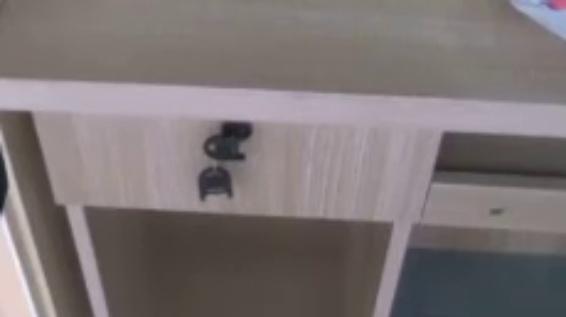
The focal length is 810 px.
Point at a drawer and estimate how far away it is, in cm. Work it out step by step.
Pixel: (126, 163)
Opposite edges: (48, 159), (429, 176)
Apparent span = √((429 - 48)² + (176 - 159)²) = 381 px
Actual span ≈ 26.8 cm
Distance = focal length × actual span / apparent span = 810 × 26.8 / 381 = 57.0 cm
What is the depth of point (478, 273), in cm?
113.2
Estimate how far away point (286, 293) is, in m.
1.003
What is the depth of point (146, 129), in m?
0.538
